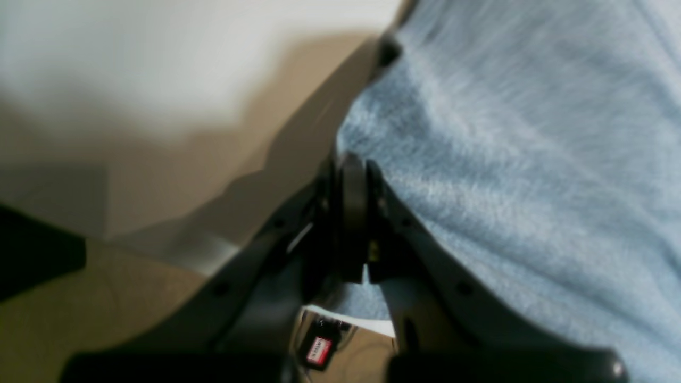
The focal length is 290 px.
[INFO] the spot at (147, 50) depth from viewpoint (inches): 4.4
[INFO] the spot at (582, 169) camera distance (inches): 7.1
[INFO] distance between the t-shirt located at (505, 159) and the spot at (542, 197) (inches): 1.6
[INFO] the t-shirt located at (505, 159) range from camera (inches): 6.3
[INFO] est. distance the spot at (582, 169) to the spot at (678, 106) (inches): 3.1
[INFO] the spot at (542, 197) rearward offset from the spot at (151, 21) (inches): 2.5
